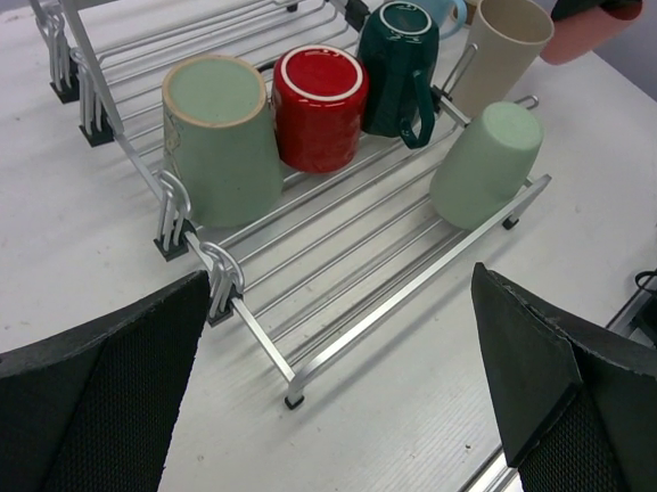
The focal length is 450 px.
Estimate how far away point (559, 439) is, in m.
0.090
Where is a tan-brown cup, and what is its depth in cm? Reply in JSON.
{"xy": [523, 30], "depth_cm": 50.9}
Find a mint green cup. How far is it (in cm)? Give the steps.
Location: (483, 172)
Opposite edges: (448, 222), (526, 110)
Span in pixels = sqrt((526 - 448)^2 + (222 - 110)^2) = 136 px
Physical span ≈ 12.0 cm
Depth = focal length * physical span / span in pixels = 450 * 12.0 / 136 = 39.7 cm
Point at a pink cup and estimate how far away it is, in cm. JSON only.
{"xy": [586, 30], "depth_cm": 49.8}
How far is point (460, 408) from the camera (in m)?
0.390
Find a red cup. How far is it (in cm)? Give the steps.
Location: (320, 83)
Opposite edges: (319, 46), (319, 172)
Span in pixels = 172 - 46 = 126 px
Physical span ≈ 11.2 cm
Depth = focal length * physical span / span in pixels = 450 * 11.2 / 126 = 40.0 cm
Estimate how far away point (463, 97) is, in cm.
54.5
